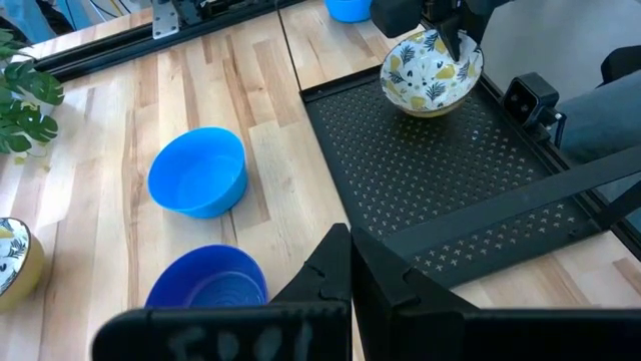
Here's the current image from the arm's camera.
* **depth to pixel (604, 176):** 23 cm
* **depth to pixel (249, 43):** 58 cm
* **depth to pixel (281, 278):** 34 cm
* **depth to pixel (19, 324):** 36 cm
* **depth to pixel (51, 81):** 50 cm
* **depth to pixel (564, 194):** 23 cm
